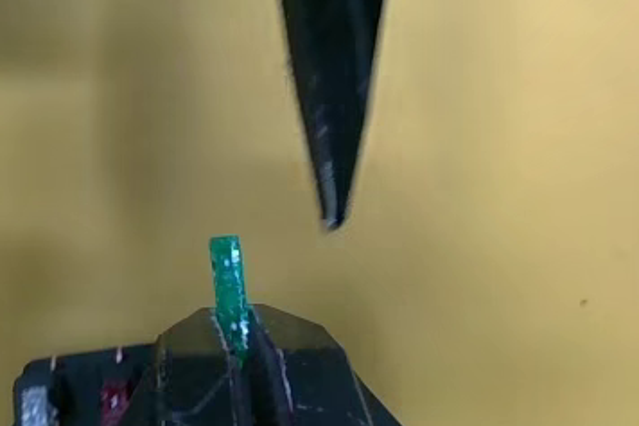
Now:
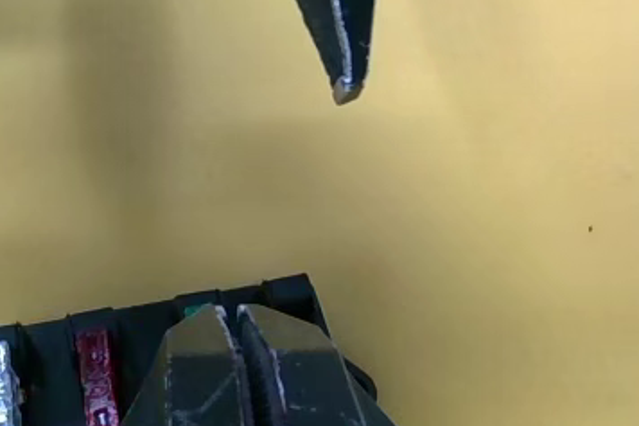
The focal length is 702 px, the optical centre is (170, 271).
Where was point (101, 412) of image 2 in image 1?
out of view
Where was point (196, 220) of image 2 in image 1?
hidden
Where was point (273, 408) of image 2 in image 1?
on the gripper
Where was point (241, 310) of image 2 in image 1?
on the gripper
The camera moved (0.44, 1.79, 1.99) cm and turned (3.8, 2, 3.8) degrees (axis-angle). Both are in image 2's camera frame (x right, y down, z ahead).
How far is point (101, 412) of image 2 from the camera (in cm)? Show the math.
Match in image 1: out of view, so can't triangulate
Estimated depth ≈ 11.9 cm
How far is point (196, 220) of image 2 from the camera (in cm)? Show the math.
Match in image 1: hidden, so can't triangulate
Estimated depth ≈ 15.5 cm
